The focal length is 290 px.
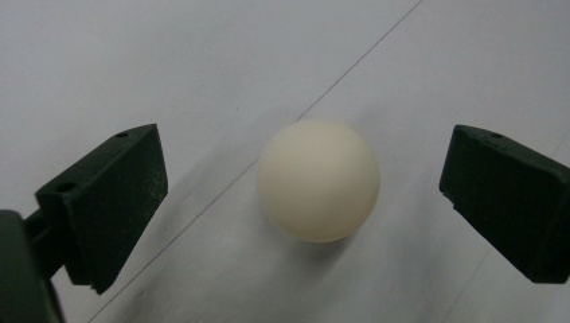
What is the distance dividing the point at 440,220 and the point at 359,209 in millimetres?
49

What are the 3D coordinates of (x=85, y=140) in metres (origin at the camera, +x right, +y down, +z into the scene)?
(-0.076, -0.008, 0.110)

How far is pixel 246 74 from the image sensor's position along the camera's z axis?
0.410 ft

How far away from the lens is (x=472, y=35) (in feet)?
0.469

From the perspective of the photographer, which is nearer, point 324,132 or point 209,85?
point 324,132

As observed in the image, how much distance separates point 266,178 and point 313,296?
4.8cm

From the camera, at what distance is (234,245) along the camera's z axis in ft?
0.344

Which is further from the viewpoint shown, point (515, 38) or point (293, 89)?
point (515, 38)

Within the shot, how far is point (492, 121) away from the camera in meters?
0.130

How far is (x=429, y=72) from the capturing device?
13.4 cm

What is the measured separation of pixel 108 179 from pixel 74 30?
0.319ft

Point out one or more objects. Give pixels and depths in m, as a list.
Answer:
- white ball (319, 181): 0.081 m

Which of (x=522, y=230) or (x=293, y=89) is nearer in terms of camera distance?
(x=522, y=230)

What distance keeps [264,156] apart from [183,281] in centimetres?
5.2

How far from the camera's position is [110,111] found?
115 millimetres

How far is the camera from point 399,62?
134 mm

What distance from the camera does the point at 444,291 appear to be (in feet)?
0.352

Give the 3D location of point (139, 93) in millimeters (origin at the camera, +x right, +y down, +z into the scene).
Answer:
(-59, -28, 118)
